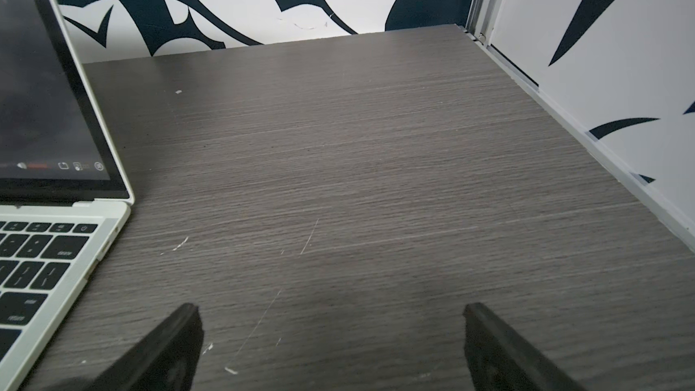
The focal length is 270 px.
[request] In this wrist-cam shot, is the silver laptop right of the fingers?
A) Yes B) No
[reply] B
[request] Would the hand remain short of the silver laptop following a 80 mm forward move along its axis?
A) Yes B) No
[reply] A
